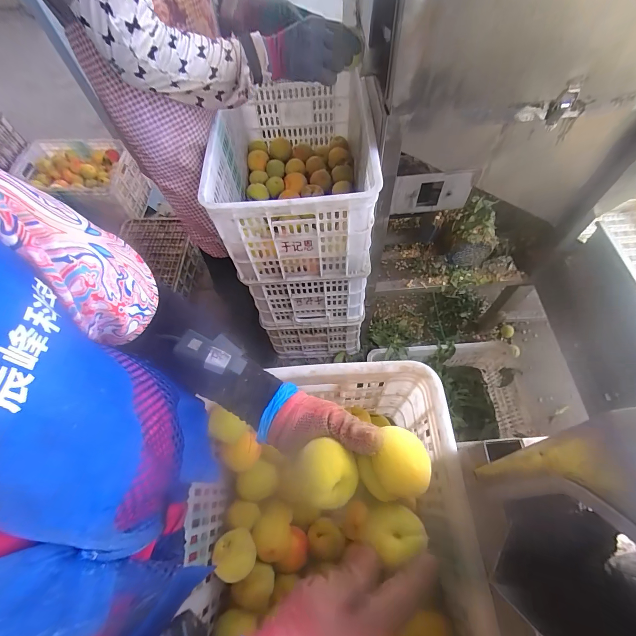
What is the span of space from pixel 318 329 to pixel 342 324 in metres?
0.097

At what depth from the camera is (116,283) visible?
0.276m

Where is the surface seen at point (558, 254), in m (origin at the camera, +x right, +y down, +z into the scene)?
(0.804, -0.211, 1.100)

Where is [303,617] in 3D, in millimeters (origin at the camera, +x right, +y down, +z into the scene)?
(-11, 230, 252)

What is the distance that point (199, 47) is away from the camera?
1.720 ft

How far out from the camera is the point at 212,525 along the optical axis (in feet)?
1.585

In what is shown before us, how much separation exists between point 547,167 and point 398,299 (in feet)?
2.844

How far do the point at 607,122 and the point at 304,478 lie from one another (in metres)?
0.915

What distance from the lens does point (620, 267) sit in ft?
3.436

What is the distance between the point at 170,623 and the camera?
0.866ft

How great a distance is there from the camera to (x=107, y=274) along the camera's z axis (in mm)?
264

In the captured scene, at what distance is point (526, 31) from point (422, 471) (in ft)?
2.671

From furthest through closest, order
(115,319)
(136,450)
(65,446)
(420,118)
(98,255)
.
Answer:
(420,118) > (115,319) > (98,255) > (136,450) > (65,446)

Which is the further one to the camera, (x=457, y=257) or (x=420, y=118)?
(x=457, y=257)

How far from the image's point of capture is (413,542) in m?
0.291

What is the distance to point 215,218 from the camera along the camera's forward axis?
2.099 ft

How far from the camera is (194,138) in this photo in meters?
0.677

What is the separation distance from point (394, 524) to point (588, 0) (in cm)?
84.5

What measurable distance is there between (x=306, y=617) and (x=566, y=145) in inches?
38.68

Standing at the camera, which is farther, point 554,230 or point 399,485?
point 554,230

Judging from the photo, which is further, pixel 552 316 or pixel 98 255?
pixel 552 316

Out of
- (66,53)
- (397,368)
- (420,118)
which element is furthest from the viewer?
(66,53)

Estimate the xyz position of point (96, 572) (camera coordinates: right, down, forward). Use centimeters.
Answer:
(-12.6, 14.5, 18.8)
